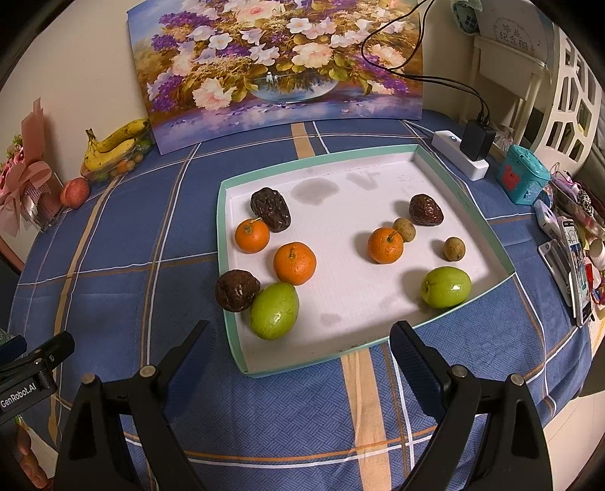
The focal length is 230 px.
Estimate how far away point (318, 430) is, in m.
0.150
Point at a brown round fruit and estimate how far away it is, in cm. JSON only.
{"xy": [454, 249], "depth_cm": 20.4}
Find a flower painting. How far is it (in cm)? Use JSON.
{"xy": [219, 67], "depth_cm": 30.5}
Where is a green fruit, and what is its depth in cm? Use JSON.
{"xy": [274, 311], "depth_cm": 17.3}
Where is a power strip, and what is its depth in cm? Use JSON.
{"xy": [446, 142], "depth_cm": 32.0}
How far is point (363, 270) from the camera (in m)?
0.223
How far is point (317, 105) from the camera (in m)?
0.387
